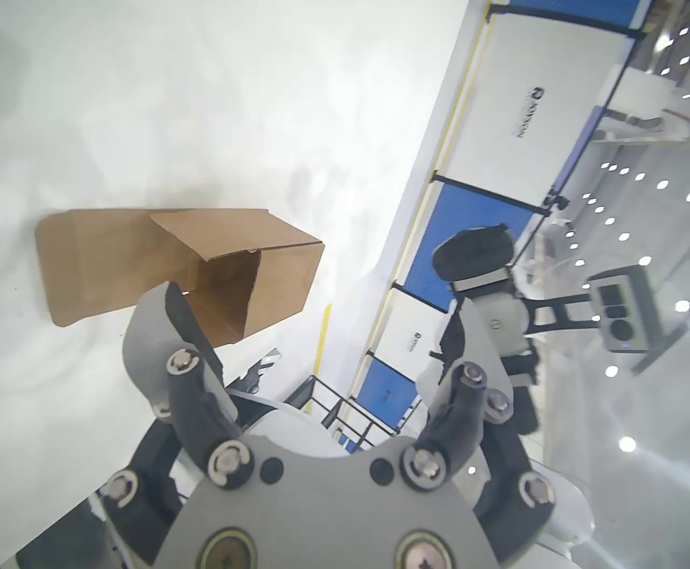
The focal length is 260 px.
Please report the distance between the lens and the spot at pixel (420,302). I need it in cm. 359.8 centimeters
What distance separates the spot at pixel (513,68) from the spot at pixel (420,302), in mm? 2613 millimeters
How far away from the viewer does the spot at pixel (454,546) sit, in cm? 4.4 centimeters
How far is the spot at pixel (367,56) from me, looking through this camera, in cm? 27.8 centimeters
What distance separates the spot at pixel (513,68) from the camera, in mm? 2047 millimeters
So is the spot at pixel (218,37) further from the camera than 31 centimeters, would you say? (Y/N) N
